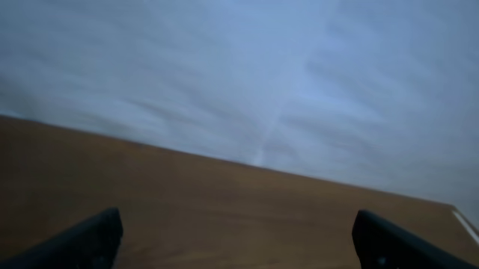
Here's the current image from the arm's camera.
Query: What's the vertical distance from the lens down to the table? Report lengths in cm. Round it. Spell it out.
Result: Forty-one centimetres.
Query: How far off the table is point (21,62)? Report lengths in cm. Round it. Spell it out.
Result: Fourteen centimetres.
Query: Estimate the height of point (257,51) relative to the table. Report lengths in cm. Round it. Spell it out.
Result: Thirty centimetres.
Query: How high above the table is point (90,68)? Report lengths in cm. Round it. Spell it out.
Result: Seventeen centimetres.
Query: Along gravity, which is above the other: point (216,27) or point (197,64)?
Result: Point (216,27).
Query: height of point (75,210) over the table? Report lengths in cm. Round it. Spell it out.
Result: Zero centimetres.
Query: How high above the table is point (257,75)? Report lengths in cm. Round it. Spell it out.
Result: Twenty-five centimetres.
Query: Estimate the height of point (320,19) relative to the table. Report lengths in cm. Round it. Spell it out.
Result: Thirty-nine centimetres.
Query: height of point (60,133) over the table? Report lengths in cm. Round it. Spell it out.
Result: Zero centimetres.
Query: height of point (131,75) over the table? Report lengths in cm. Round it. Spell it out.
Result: Seventeen centimetres.
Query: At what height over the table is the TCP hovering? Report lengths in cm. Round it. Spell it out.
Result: Thirty-three centimetres.
